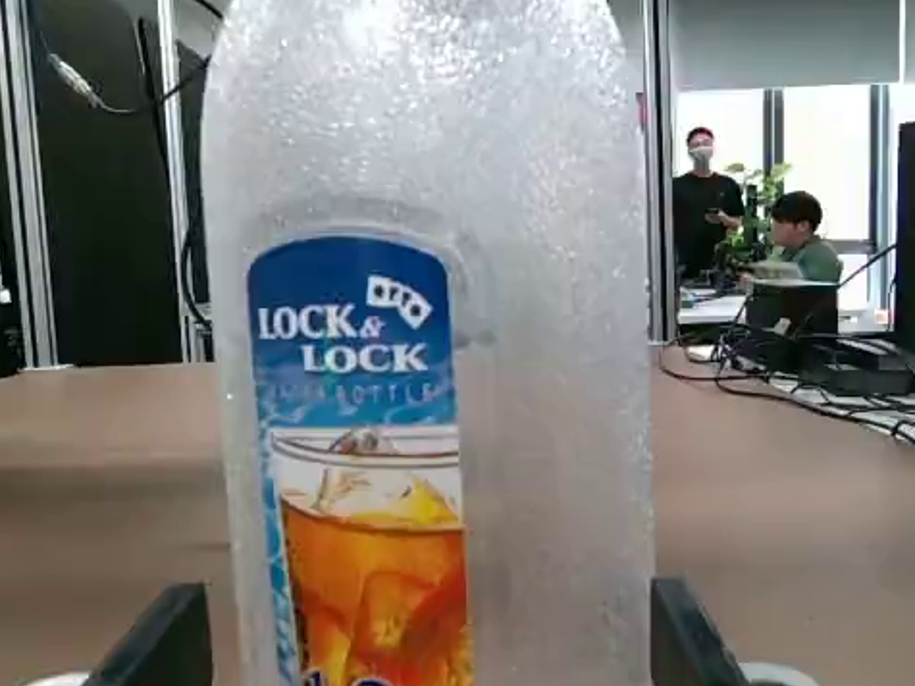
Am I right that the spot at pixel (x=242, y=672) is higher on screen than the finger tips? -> No.
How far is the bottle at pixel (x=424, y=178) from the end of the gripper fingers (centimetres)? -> 8.7 cm.
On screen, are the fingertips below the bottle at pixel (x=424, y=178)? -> Yes.
